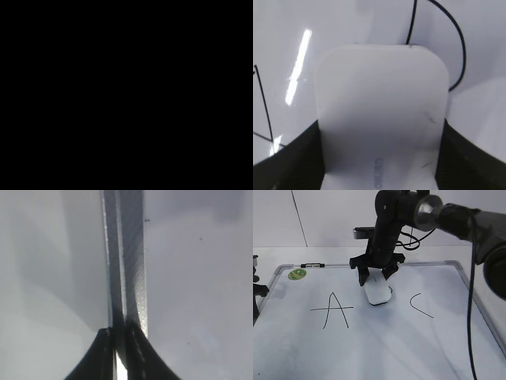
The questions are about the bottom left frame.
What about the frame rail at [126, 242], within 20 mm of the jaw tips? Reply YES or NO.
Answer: NO.
